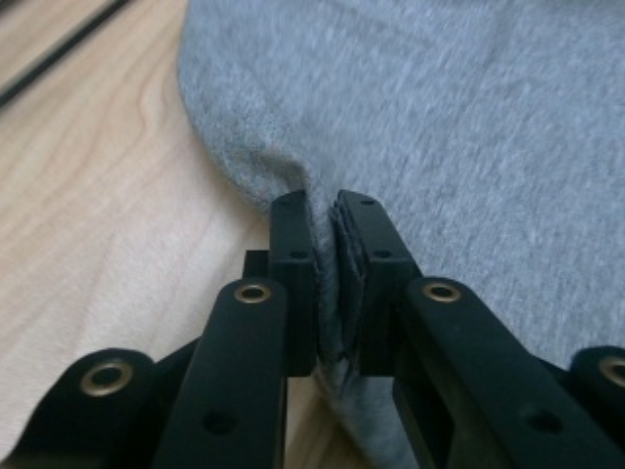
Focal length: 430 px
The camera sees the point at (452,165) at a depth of 5 inches.
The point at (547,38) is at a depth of 6 inches.
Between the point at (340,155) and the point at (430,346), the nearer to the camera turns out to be the point at (430,346).
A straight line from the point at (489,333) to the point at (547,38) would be 5 inches long.
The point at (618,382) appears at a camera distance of 2 inches.
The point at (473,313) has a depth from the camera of 3 inches.
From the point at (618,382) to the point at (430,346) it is 1 inch.
